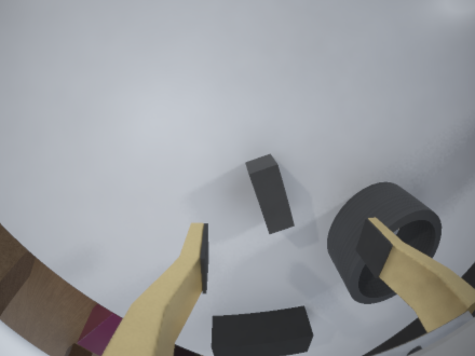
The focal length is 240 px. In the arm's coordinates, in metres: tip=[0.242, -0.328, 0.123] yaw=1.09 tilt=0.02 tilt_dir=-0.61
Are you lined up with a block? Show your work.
Block: at (270, 193)
Going straight down, the gripper lands at: (279, 212)
Error right in the picture: about -0.007 m
Error up in the picture: about 0.013 m
Picture right, in the arm's axes = (cos(yaw), sin(yaw)) = (cos(1.09), sin(1.09)) = (0.462, 0.887)
Picture up, in the arm's axes = (-sin(yaw), cos(yaw)) = (-0.887, 0.462)
Move = error right * picture right + error up * picture up = -0.007 * (0.462, 0.887) + 0.013 * (-0.887, 0.462) = (-0.015, 0.000) m
New position = tip + move = (0.242, -0.328) + (-0.015, 0.000) = (0.227, -0.328) m
Length of the move = sqrt((-0.015)^2 + 0.000^2) = 0.015 m
Lined up (within 0.02 m)? 0.015 < 0.02, so yes
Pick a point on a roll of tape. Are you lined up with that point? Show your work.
Roll of tape: at (393, 216)
Going straight down, the gripper lands at: (279, 212)
Error right in the picture: about 0.075 m
Error up in the picture: about 0.006 m
Picture right, in the arm's axes = (cos(yaw), sin(yaw)) = (cos(1.09), sin(1.09)) = (0.462, 0.887)
Picture up, in the arm's axes = (-sin(yaw), cos(yaw)) = (-0.887, 0.462)
Move = error right * picture right + error up * picture up = 0.075 * (0.462, 0.887) + 0.006 * (-0.887, 0.462) = (0.029, 0.069) m
New position = tip + move = (0.242, -0.328) + (0.029, 0.069) = (0.271, -0.259) m
Length of the move = sqrt(0.029^2 + 0.069^2) = 0.075 m
Lined up (within 0.02 m)? 0.075 >= 0.02, so no
